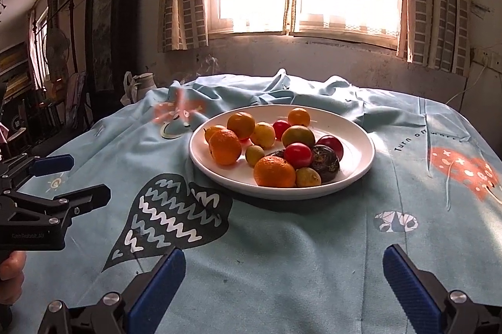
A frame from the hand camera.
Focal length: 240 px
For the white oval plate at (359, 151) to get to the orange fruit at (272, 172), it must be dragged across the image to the left.
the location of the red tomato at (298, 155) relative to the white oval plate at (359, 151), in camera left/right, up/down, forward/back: 9 centimeters to the left, 1 centimeter down and 7 centimeters back
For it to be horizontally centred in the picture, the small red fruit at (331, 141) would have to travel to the left.
